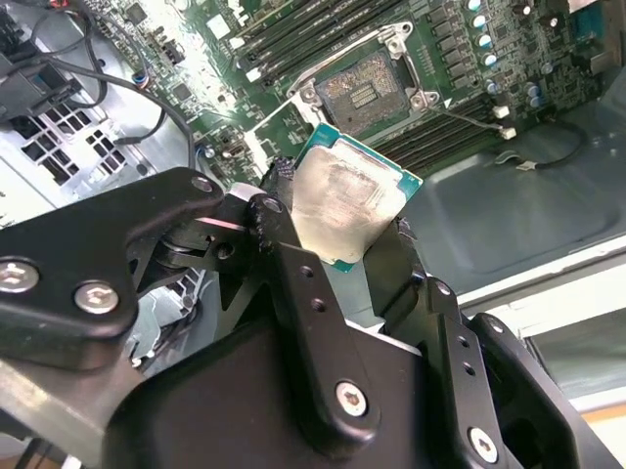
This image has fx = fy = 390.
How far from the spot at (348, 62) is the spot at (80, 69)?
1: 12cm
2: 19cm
2
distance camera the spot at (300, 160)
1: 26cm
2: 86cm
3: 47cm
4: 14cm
4
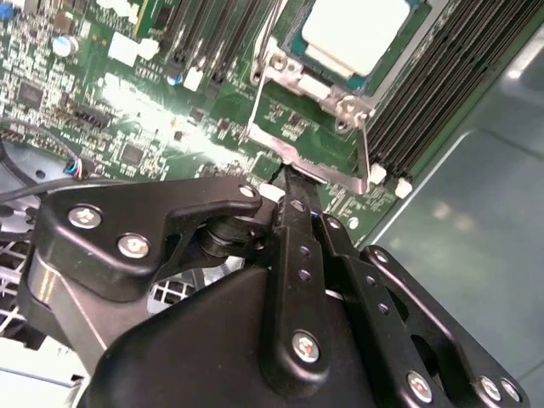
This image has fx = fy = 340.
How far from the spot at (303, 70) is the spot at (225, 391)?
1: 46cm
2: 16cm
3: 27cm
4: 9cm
2
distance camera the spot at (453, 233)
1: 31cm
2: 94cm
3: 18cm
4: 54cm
3
